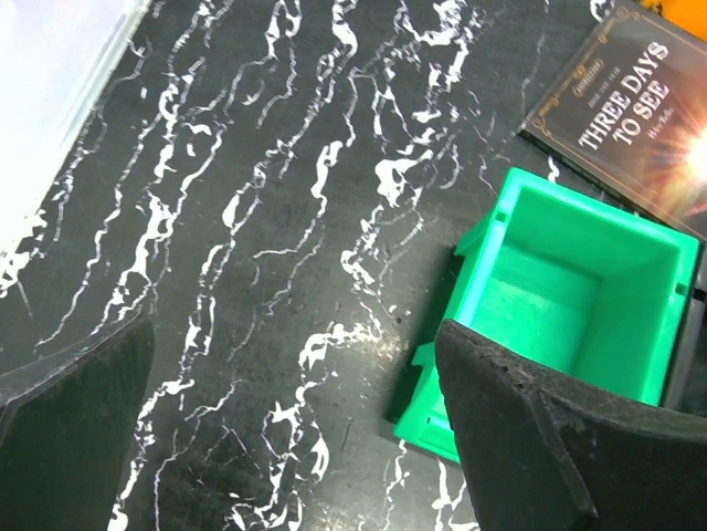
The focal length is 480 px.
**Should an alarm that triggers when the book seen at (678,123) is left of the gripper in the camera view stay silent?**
Yes

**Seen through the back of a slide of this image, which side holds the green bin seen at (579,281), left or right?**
Left

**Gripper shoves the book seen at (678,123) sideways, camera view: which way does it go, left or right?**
Right

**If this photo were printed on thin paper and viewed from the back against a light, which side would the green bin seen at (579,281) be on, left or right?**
Left

